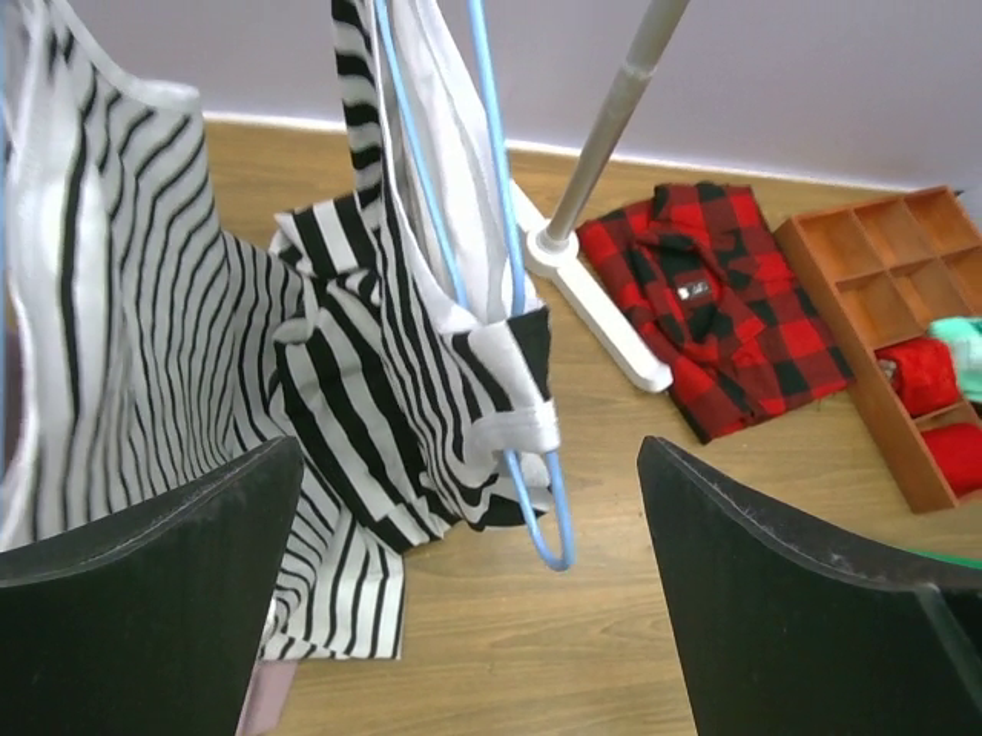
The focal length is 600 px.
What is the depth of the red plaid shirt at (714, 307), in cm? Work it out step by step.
True size ≈ 27.1 cm
Endpoints: (653, 197), (775, 416)
Size in the image = √((775 − 653)² + (416 − 197)²) = 251 px
Distance = focal length × true size ÷ size in the image = 600 × 27.1 ÷ 251 = 64.8 cm
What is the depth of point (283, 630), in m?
0.422
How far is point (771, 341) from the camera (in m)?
0.636
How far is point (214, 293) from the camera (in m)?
0.406
